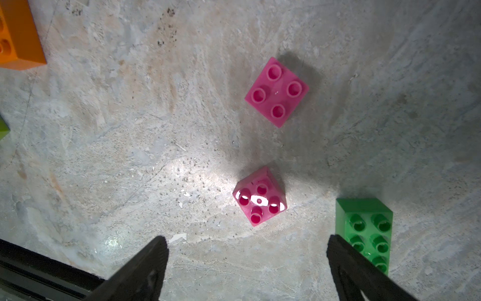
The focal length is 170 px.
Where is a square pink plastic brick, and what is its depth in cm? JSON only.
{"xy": [278, 91], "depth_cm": 11.4}
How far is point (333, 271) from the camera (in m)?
0.094
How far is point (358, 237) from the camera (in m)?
0.125
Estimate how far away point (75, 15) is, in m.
0.139
